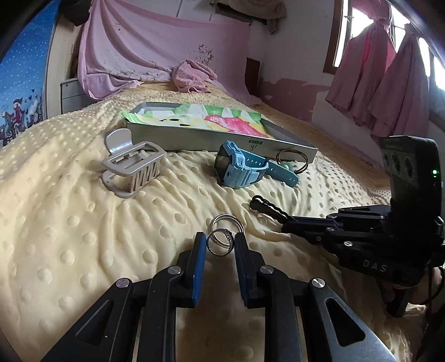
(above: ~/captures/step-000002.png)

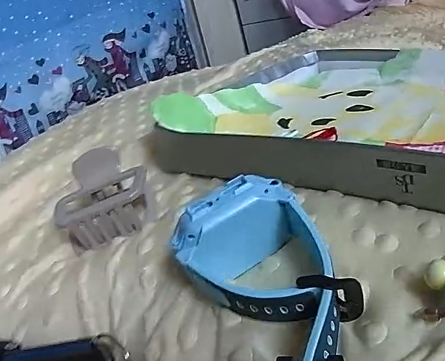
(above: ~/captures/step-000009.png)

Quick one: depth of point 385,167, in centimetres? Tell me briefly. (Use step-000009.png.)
Point 385,167 sits about 17.4 centimeters away.

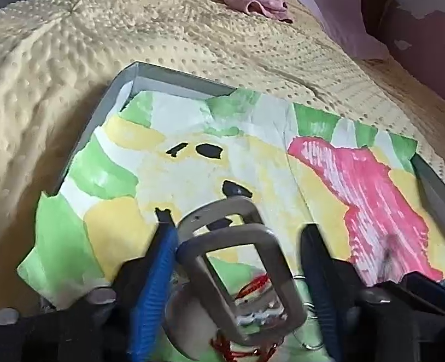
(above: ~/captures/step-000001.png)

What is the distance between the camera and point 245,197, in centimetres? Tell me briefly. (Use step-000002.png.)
I'd say 17.3 centimeters.

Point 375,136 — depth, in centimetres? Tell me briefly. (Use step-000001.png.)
Maybe 35.5 centimeters.

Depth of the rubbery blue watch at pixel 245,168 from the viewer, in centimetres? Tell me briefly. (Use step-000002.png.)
16.7 centimeters, roughly.

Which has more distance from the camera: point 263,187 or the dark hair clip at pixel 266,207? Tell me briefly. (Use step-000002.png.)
Looks like point 263,187.

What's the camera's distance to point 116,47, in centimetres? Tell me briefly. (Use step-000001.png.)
Approximately 32.3 centimeters.

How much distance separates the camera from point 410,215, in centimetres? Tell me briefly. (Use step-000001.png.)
Depth: 30.3 centimeters.

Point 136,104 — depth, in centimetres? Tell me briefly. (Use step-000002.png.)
Its depth is about 37.8 centimeters.

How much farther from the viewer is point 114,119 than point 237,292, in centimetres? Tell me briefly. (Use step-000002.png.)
My estimate is 16.1 centimeters.

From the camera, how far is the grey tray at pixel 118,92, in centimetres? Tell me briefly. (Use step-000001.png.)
The depth is 25.3 centimeters.

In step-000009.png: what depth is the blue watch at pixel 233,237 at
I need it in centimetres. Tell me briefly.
Around 16.7 centimeters.

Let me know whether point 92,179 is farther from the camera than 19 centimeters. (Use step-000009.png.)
yes

